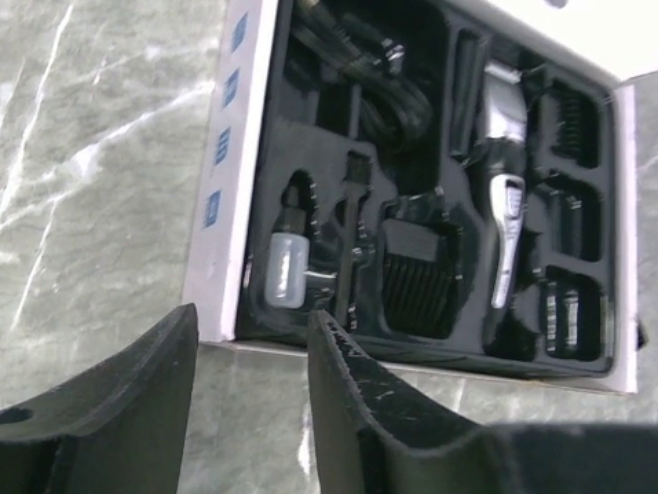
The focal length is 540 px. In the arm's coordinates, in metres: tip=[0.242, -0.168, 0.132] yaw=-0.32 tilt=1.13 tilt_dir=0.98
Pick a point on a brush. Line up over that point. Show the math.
Brush: at (359, 169)
Spot straight below the gripper: (135, 332)
Offset right in the image ≈ 0.086 m
Offset up in the image ≈ 0.077 m
Image right, in the arm's axes = (cos(yaw), sin(yaw)) = (cos(-0.32), sin(-0.32)) = (0.949, -0.315)
Image up, in the arm's axes = (-sin(yaw), cos(yaw)) = (0.315, 0.949)
Move = offset right × image right + offset up × image up = 0.086 × (0.949, -0.315) + 0.077 × (0.315, 0.949) = (0.106, 0.046) m
New position = tip + move = (0.242, -0.168) + (0.106, 0.046) = (0.348, -0.122) m
Length of the move = √(0.106² + 0.046²) = 0.116 m
Already lined up (within 0.02 m)? 0.116 ≥ 0.02, so no
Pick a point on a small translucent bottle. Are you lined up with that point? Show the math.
Small translucent bottle: at (289, 245)
Spot straight below the gripper: (135, 332)
Offset right in the image ≈ 0.049 m
Offset up in the image ≈ 0.036 m
Image right, in the arm's axes = (cos(yaw), sin(yaw)) = (cos(-0.32), sin(-0.32)) = (0.949, -0.315)
Image up, in the arm's axes = (-sin(yaw), cos(yaw)) = (0.315, 0.949)
Move = offset right × image right + offset up × image up = 0.049 × (0.949, -0.315) + 0.036 × (0.315, 0.949) = (0.058, 0.019) m
New position = tip + move = (0.242, -0.168) + (0.058, 0.019) = (0.300, -0.149) m
Length of the move = √(0.058² + 0.019²) = 0.061 m
Lined up (within 0.02 m)? 0.061 ≥ 0.02, so no
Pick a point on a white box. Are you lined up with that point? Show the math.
White box: at (638, 15)
Spot straight below the gripper: (135, 332)
Offset right in the image ≈ 0.299 m
Offset up in the image ≈ 0.214 m
Image right, in the arm's axes = (cos(yaw), sin(yaw)) = (cos(-0.32), sin(-0.32)) = (0.949, -0.315)
Image up, in the arm's axes = (-sin(yaw), cos(yaw)) = (0.315, 0.949)
Move = offset right × image right + offset up × image up = 0.299 × (0.949, -0.315) + 0.214 × (0.315, 0.949) = (0.351, 0.109) m
New position = tip + move = (0.242, -0.168) + (0.351, 0.109) = (0.593, -0.059) m
Length of the move = √(0.351² + 0.109²) = 0.368 m
Lined up (within 0.02 m)? 0.368 ≥ 0.02, so no
